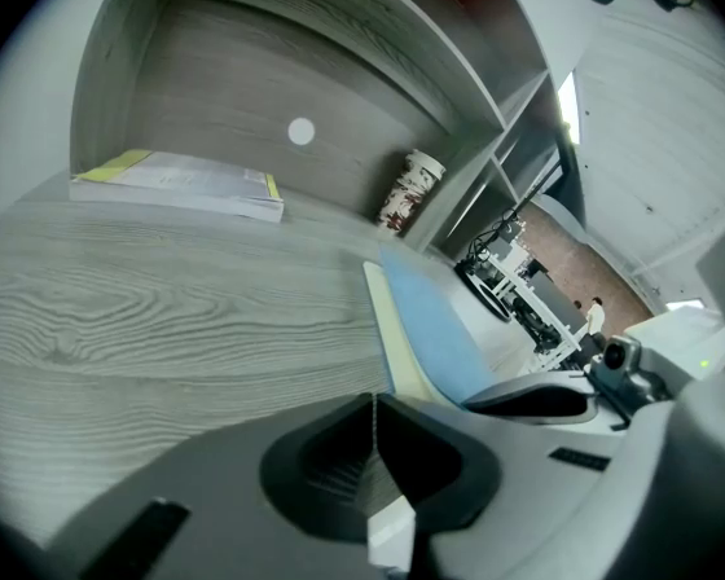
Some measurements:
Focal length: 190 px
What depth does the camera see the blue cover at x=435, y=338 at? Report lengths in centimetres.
20.0 cm
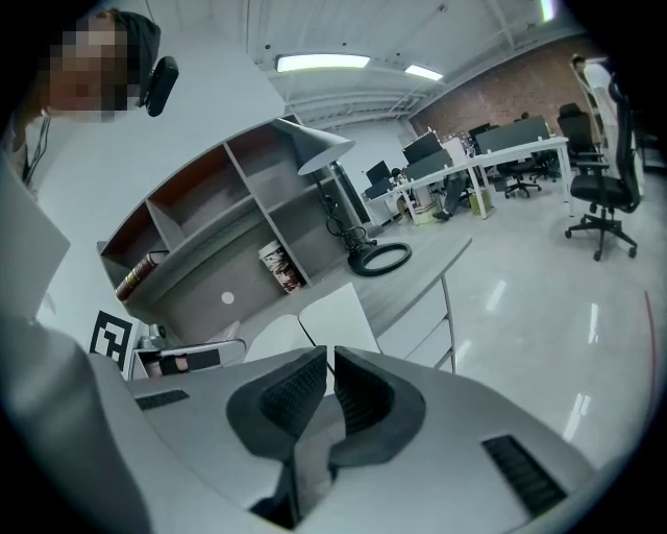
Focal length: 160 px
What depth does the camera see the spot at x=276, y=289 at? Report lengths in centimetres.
59.0 cm
